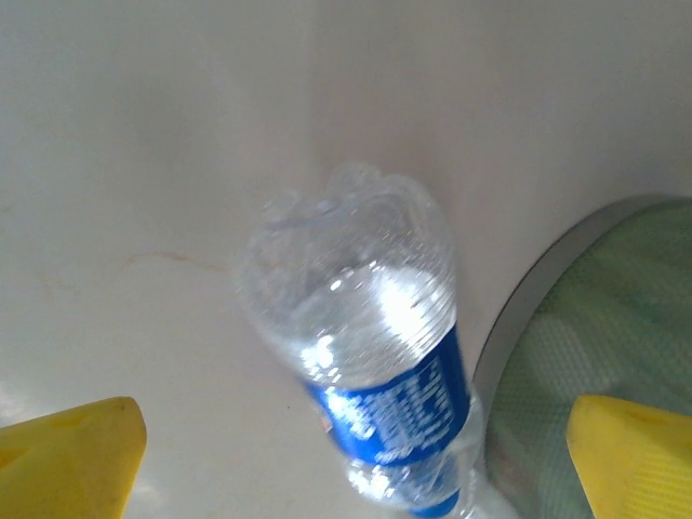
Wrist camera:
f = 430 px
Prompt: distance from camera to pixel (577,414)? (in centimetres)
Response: Approximately 9.0 cm.

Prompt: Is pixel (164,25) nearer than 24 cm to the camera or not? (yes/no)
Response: yes

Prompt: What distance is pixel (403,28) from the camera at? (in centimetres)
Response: 15.2 cm from the camera.

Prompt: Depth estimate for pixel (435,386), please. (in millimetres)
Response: Estimated at 125 mm.

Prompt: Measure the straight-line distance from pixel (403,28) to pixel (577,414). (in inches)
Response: It's about 5.3 in.

